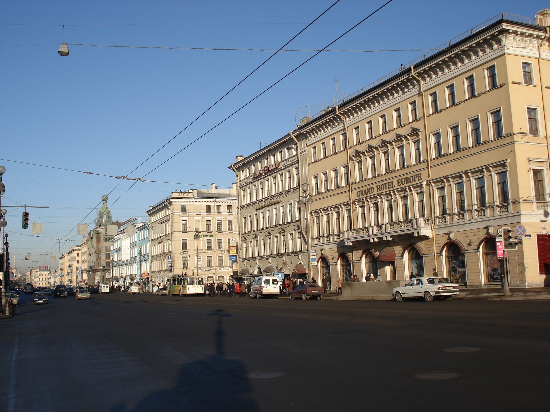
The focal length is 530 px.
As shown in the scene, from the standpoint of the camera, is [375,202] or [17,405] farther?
[375,202]

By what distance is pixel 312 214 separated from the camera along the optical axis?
57.6 metres

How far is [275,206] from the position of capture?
6500cm

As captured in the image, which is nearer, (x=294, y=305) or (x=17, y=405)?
(x=17, y=405)

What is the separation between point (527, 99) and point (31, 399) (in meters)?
34.3

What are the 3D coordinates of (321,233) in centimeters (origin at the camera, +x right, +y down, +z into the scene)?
(494, 289, 5588)

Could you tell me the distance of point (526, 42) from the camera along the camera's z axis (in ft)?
114

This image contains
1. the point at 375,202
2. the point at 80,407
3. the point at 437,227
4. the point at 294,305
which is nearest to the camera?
the point at 80,407

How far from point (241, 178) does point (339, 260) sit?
26.6m

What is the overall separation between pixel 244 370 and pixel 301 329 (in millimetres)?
6941

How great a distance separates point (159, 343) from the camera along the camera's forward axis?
49.3 feet

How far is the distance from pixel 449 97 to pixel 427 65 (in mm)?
3045

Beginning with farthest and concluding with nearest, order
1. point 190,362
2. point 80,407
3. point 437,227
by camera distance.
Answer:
point 437,227
point 190,362
point 80,407

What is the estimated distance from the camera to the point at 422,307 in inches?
944

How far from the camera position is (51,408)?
7.53 m

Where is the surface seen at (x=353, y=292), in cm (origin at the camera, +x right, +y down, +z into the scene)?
(582, 643, 3925)

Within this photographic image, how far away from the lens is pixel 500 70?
3444 cm

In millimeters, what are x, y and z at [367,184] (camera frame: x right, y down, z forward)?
(8380, -1991, 48156)

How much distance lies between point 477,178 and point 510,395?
31.7 meters

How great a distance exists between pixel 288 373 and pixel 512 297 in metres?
22.6

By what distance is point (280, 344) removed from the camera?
1326cm

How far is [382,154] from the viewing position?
46.0m

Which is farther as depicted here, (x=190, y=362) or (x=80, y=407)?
(x=190, y=362)
